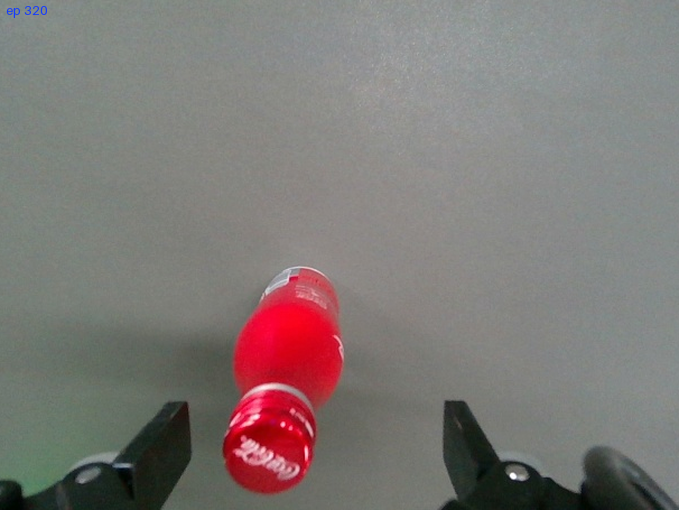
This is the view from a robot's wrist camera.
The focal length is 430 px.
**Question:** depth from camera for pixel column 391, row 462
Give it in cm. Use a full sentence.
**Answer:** Seen from the camera, pixel column 391, row 462 lies at a depth of 33.4 centimetres.

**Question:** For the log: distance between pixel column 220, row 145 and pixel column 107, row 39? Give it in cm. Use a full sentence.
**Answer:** Taking depth into account, pixel column 220, row 145 and pixel column 107, row 39 are 9.9 centimetres apart.

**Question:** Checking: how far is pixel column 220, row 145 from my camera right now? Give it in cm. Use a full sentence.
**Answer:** The camera depth at pixel column 220, row 145 is 29.7 centimetres.

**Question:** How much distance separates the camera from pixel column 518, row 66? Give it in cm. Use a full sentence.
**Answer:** The distance between the lens and pixel column 518, row 66 is 30.1 centimetres.

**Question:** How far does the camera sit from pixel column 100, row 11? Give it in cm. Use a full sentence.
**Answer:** The depth of pixel column 100, row 11 is 28.1 centimetres.

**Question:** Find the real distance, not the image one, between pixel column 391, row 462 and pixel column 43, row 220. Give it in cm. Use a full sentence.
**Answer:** The distance separating pixel column 391, row 462 and pixel column 43, row 220 is roughly 31.1 centimetres.

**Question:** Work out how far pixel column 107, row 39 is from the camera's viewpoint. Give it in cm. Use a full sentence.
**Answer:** Pixel column 107, row 39 sits 28.4 centimetres from the camera.

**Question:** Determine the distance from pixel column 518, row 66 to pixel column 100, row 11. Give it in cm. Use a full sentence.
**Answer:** The actual distance between pixel column 518, row 66 and pixel column 100, row 11 is close to 28.3 centimetres.

